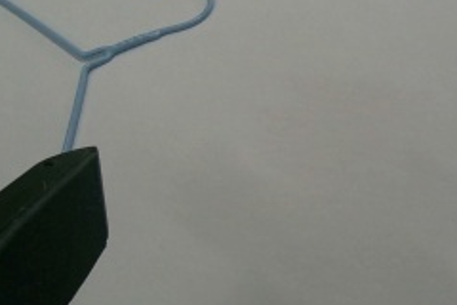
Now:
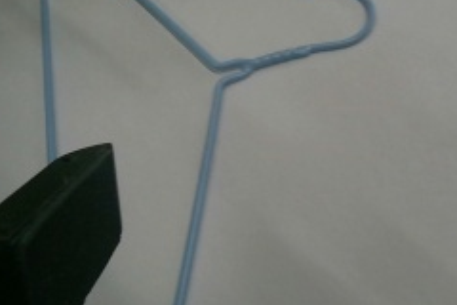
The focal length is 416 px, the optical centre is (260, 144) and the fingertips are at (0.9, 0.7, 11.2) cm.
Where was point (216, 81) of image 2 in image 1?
[81, 67]
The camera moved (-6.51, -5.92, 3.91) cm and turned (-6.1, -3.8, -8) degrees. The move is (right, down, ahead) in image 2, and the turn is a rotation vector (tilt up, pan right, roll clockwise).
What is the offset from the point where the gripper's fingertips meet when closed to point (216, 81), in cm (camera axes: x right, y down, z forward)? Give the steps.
Match in image 1: (81, 67)
Lens distortion: small
Without the rotation = (81, 67) rotated by (6.1, 3.8, 8) degrees = (124, 0)
Disparity in x = 124 - 216 = -92 px
Pixels from centre = 124 - 260 = -136 px
Depth = (focal length * move right - pixels from centre * move ahead) / disparity = (416 * (-6.51) - (-136) * 3.91) / (-92) = (-2708.16 - (-531.76)) / (-92) = -2176.4 / (-92) = 23.7 cm
Right of the camera = (x - centre x) * depth / focal length = (216 - 260) * 23.7 / 416 = -2.5 cm
Down from the camera = (y - centre y) * depth / focal length = (81 - 144) * 23.7 / 416 = -3.6 cm
Offset = (right, down, depth) - fingertips = (-2.5, -3.6, 23.7) - (0.9, 0.7, 11.2) = (-3.4, -4.3, 12.5) cm
Would closing now pinch that exact spot? no
